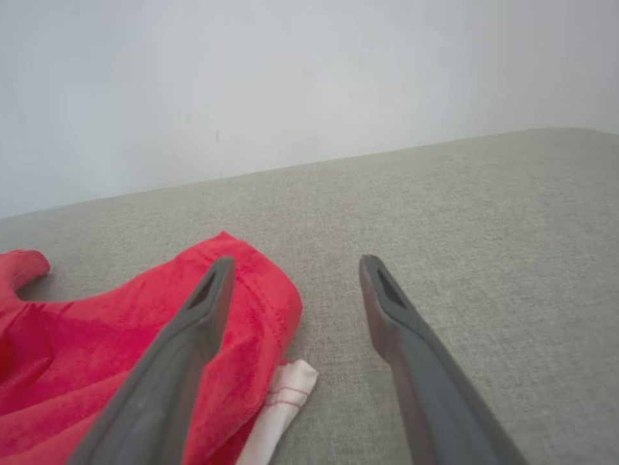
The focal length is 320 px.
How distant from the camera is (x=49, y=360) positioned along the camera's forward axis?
0.145 m

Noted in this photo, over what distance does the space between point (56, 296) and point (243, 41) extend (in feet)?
1.312

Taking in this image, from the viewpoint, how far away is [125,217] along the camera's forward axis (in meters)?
0.302

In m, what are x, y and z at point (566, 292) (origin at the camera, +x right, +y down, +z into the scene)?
(0.132, 0.031, 0.157)

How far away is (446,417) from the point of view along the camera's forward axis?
0.058 meters

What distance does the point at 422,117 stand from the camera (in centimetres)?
50.6

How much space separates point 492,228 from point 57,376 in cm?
25.7

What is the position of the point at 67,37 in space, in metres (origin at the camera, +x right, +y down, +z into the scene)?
(-0.335, -0.271, 0.438)

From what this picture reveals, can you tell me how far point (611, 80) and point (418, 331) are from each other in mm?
652

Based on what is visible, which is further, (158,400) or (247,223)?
(247,223)

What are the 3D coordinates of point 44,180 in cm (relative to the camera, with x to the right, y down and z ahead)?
(-45.4, -9.0, 53.5)

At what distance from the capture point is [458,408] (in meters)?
0.059

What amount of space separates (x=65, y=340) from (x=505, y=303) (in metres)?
0.221

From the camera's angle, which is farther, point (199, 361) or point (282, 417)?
point (282, 417)

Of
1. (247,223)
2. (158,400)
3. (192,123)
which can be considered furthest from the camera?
(192,123)

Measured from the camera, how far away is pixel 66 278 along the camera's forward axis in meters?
0.222

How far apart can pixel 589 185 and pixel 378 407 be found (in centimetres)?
24.2

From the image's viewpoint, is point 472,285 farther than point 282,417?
Yes

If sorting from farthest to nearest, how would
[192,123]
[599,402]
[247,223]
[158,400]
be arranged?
[192,123]
[247,223]
[599,402]
[158,400]

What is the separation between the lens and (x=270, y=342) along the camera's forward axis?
0.130 meters

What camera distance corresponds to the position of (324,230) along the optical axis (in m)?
0.225

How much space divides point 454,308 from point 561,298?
0.054 metres

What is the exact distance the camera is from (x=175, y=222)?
0.896 ft
